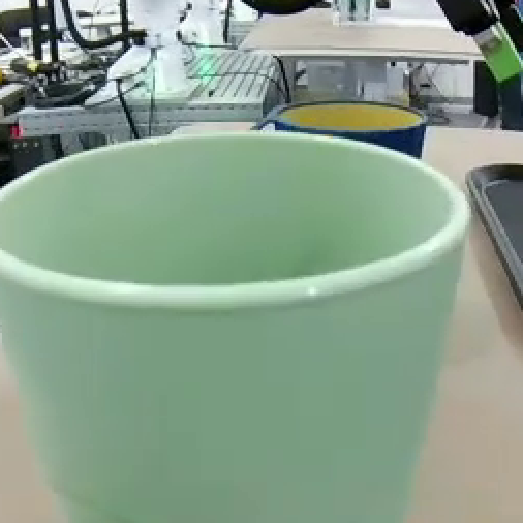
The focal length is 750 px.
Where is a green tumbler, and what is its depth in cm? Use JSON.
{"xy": [222, 302], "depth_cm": 9.4}
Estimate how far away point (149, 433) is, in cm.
10.6
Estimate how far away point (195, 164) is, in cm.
16.4
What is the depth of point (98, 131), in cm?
167.8
